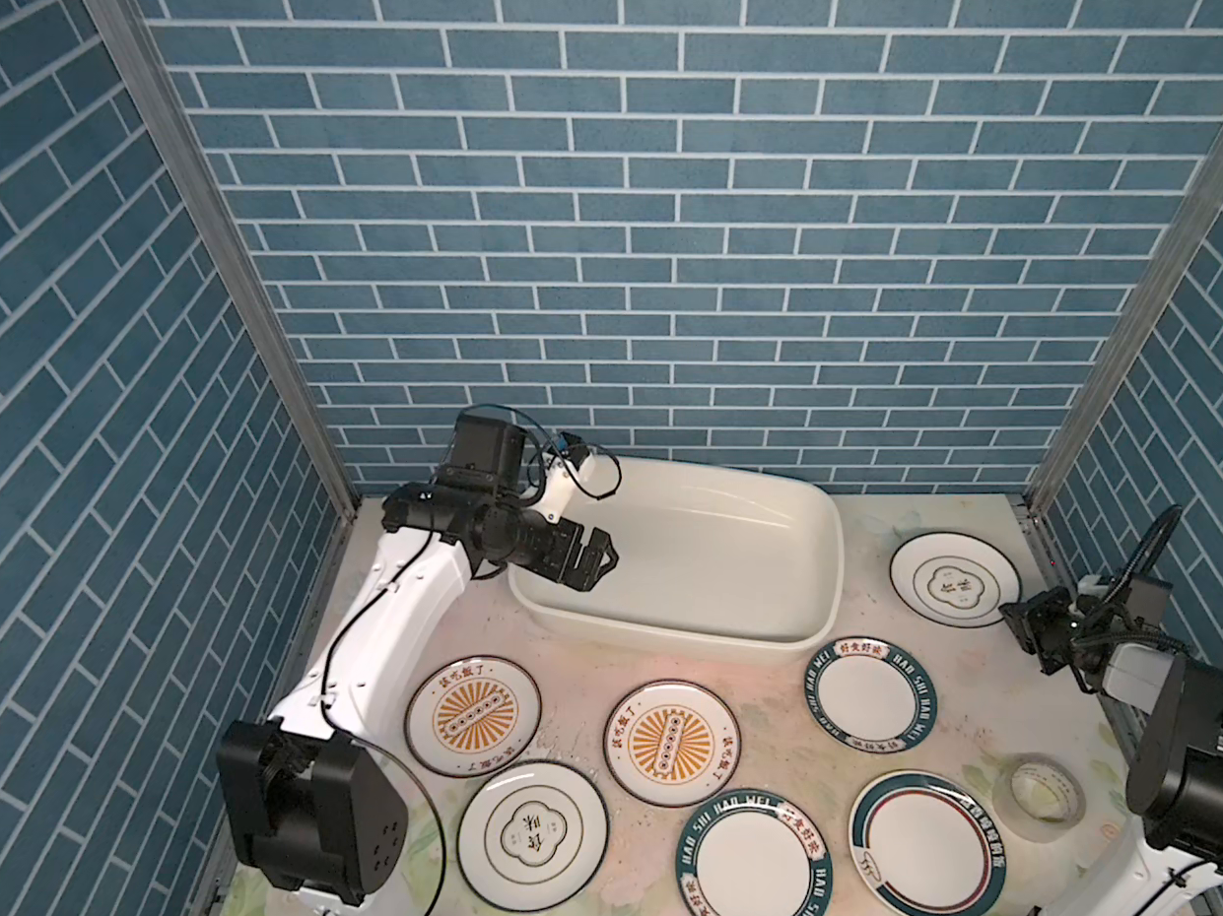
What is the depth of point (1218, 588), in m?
0.87
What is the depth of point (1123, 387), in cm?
106.0
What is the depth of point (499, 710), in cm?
97.7
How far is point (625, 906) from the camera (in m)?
0.83
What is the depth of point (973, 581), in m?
1.05
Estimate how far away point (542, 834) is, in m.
0.87
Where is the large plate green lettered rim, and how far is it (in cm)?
(755, 870), 84.3 cm
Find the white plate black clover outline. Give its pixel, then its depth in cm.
(532, 836), 86.8 cm
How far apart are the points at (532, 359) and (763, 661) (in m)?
0.55
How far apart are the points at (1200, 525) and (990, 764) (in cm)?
39.3
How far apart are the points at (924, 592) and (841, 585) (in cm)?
13.0
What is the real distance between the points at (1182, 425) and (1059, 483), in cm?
29.1
